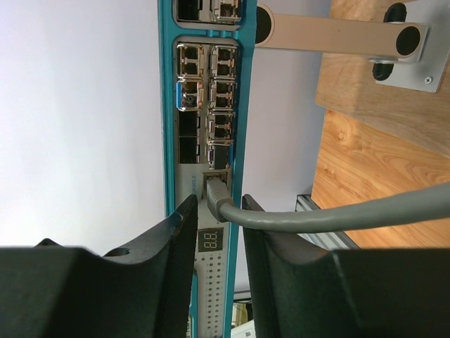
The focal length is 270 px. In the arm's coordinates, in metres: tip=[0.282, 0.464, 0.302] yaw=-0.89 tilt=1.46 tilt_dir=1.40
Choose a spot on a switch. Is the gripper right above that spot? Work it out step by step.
Switch: at (204, 141)
Where the gripper would land: (233, 204)
Gap right in the image ≈ 0.008 m (measured in the arm's xy plane; from this camera angle, the point appears left of the landing spot)
Gap up in the image ≈ 0.035 m
Image right, in the arm's axes = (cos(yaw), sin(yaw)) = (cos(-0.89), sin(-0.89)) = (0.629, -0.777)
Image up, in the arm's axes = (-sin(yaw), cos(yaw)) = (0.777, 0.629)
Move = gap right × image right + gap up × image up = 0.008 × (0.629, -0.777) + 0.035 × (0.777, 0.629) = (0.032, 0.016) m
Target = tip + move = (0.282, 0.464) + (0.032, 0.016) = (0.314, 0.480) m
Distance to move = √(0.032² + 0.016²) = 0.036 m
Lined up (within 0.02 m)? 0.036 ≥ 0.02, so no
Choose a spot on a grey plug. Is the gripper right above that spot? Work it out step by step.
Grey plug: at (216, 189)
Where the gripper would land: (233, 204)
Gap right in the image ≈ 0.015 m (measured in the arm's xy plane; from this camera angle, the point appears left of the landing spot)
Gap up in the image ≈ 0.011 m
Image right, in the arm's axes = (cos(yaw), sin(yaw)) = (cos(-0.89), sin(-0.89)) = (0.629, -0.777)
Image up, in the arm's axes = (-sin(yaw), cos(yaw)) = (0.777, 0.629)
Move = gap right × image right + gap up × image up = 0.015 × (0.629, -0.777) + 0.011 × (0.777, 0.629) = (0.018, -0.005) m
Target = tip + move = (0.282, 0.464) + (0.018, -0.005) = (0.300, 0.459) m
Distance to move = √(0.018² + (-0.005)²) = 0.019 m
Lined up (within 0.02 m)? 0.019 < 0.02, so yes
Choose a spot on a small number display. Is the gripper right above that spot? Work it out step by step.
Small number display: at (209, 240)
Where the gripper would land: (233, 204)
Gap right in the image ≈ -0.015 m
Gap up in the image ≈ -0.024 m
Image right, in the arm's axes = (cos(yaw), sin(yaw)) = (cos(-0.89), sin(-0.89)) = (0.629, -0.777)
Image up, in the arm's axes = (-sin(yaw), cos(yaw)) = (0.777, 0.629)
Move = gap right × image right + gap up × image up = -0.015 × (0.629, -0.777) + (-0.024) × (0.777, 0.629) = (-0.028, -0.003) m
Target = tip + move = (0.282, 0.464) + (-0.028, -0.003) = (0.254, 0.461) m
Distance to move = √((-0.028)² + (-0.003)²) = 0.028 m
Lined up (within 0.02 m)? 0.028 ≥ 0.02, so no
